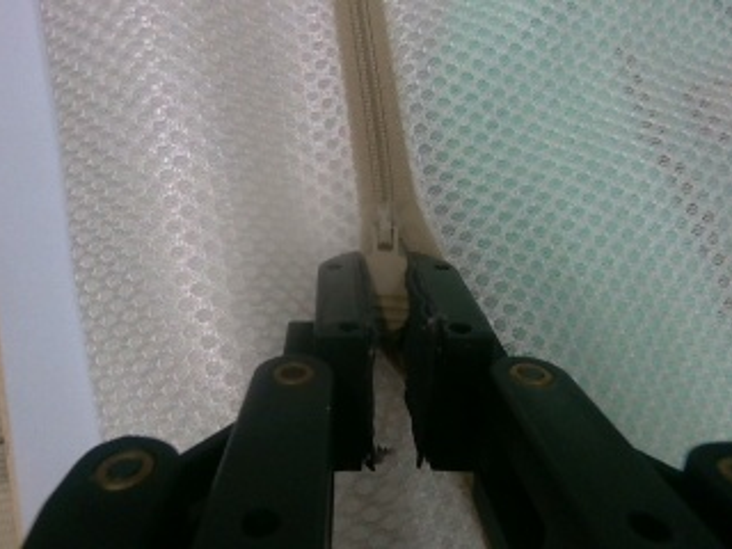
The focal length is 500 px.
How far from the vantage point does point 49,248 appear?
0.375ft

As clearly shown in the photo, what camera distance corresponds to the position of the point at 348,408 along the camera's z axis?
0.074 m

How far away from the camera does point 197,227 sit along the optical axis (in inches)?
4.68

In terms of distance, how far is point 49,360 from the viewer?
11.2 cm

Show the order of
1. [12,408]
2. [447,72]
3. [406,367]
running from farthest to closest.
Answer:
[447,72]
[12,408]
[406,367]

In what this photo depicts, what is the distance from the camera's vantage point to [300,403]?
62 millimetres

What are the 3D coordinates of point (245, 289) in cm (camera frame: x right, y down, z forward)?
(-2.9, 0.4, 12.0)

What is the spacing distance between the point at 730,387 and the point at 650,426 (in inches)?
0.90

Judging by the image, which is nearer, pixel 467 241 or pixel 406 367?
pixel 406 367

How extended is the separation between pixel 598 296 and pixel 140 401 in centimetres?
11.5

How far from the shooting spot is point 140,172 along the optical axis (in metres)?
0.119

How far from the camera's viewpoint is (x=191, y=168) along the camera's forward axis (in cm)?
12.0

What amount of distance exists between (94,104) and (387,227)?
0.263 ft

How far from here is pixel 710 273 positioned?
13.1cm

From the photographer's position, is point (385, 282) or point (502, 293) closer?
point (385, 282)

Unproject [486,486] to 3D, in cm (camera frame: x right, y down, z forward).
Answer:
(1.7, 3.0, 7.2)

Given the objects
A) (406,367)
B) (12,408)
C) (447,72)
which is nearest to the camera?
(406,367)

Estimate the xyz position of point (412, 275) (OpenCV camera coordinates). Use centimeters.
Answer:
(0.8, 0.0, 9.2)

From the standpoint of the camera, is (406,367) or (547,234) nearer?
(406,367)

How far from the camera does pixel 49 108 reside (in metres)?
0.118

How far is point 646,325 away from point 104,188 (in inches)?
5.49

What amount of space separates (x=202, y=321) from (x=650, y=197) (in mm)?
117

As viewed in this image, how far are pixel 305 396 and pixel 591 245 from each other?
0.095 meters
